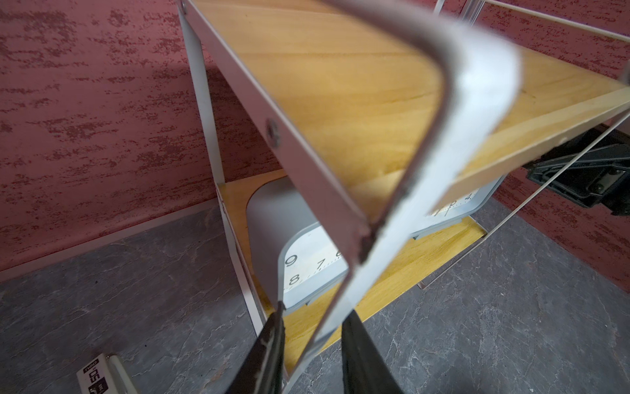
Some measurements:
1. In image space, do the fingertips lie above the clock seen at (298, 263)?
No.
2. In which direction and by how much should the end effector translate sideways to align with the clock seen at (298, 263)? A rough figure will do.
From here, 0.01 m left.
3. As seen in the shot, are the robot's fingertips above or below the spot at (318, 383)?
In the shot, the robot's fingertips are above the spot at (318, 383).
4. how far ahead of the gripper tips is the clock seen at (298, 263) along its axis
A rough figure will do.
Close to 0.06 m.
